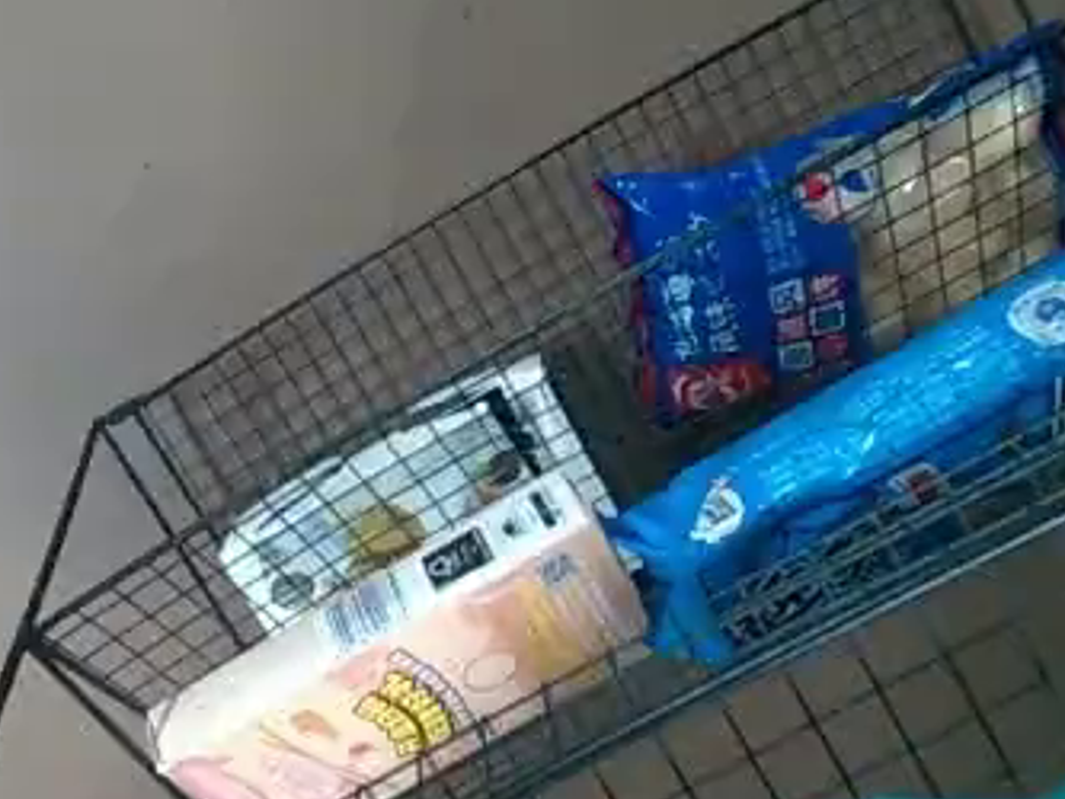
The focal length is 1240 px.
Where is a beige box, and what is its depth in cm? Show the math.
Pixel: (513, 599)
Opposite edges: (192, 795), (612, 551)
Apparent span = √((612 - 192)² + (795 - 551)²) = 486 px
Physical span ≈ 15.3 cm
Depth = focal length × physical span / apparent span = 1240 × 15.3 / 486 = 39.0 cm
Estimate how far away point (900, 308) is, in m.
0.498
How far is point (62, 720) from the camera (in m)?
0.605
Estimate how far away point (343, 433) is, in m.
0.567
